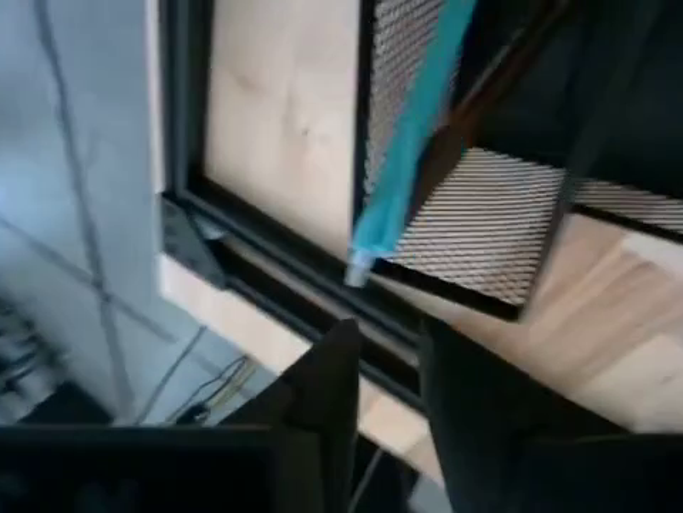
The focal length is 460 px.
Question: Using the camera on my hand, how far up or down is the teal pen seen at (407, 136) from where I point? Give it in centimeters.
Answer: Up: 4.5 cm.

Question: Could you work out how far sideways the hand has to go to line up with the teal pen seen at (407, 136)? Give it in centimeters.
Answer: Right: 0.5 cm.

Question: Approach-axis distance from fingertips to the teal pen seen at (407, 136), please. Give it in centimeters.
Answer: Approximately 2.9 cm.

